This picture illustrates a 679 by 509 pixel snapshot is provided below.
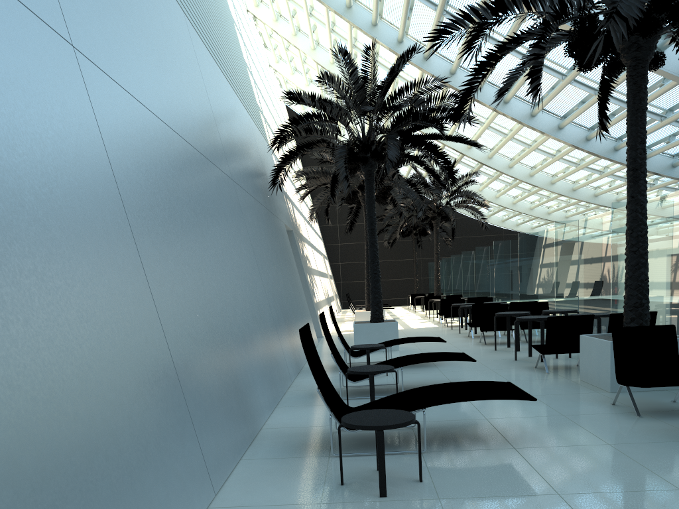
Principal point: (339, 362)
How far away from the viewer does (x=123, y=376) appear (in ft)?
10.9

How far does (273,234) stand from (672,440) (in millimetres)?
8930

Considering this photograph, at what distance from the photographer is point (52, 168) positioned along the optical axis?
3.14 meters

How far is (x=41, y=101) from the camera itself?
3.23m

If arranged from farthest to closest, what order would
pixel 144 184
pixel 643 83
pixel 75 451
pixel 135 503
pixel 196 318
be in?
1. pixel 643 83
2. pixel 196 318
3. pixel 144 184
4. pixel 135 503
5. pixel 75 451

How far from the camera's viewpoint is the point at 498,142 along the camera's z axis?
23.0 metres

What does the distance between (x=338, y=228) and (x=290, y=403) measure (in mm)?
31132

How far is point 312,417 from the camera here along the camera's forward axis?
6.77 m

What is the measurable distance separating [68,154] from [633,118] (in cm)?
687

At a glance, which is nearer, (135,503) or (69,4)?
(135,503)

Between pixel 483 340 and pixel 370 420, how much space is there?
34.0 ft

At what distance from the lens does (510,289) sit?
18.3 metres

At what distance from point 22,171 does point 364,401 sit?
17.3 ft

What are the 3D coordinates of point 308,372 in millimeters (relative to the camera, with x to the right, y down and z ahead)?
(-551, 193, 10328)

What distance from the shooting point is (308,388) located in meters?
8.70

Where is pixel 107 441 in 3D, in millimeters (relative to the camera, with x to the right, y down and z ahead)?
(-1177, 402, 2936)

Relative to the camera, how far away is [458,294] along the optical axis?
979 inches

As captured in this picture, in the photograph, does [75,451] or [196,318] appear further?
[196,318]

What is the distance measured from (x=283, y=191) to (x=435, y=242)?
414 inches

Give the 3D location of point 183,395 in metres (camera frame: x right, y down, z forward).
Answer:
(-1.13, 0.25, 4.19)

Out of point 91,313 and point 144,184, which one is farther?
point 144,184

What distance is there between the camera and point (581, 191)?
24.4 meters

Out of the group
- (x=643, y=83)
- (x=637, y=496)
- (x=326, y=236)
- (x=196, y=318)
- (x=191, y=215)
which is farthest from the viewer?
(x=326, y=236)
